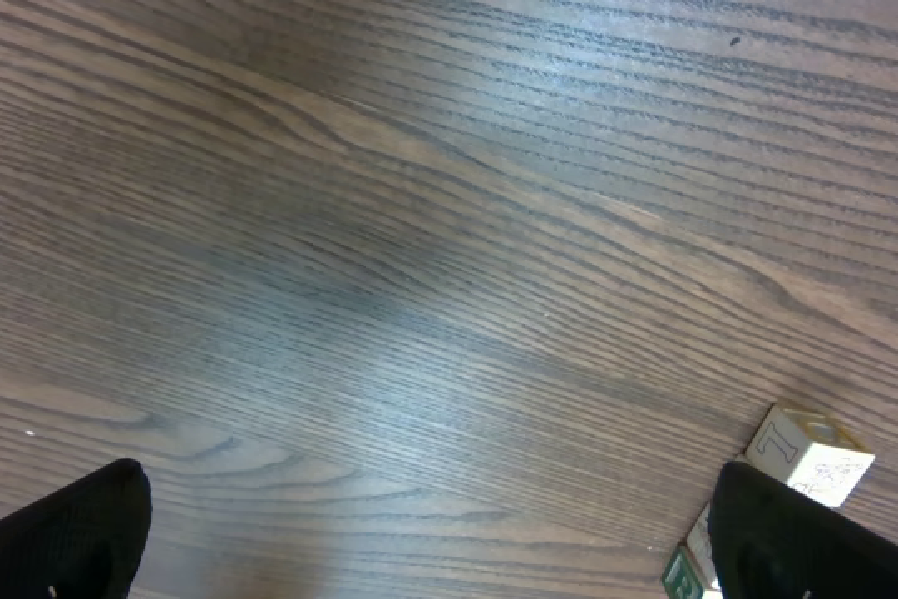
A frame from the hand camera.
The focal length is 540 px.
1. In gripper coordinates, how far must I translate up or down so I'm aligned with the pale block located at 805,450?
down: 0.085 meters
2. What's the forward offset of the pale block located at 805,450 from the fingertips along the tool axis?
0.107 meters
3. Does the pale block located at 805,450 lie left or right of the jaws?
right
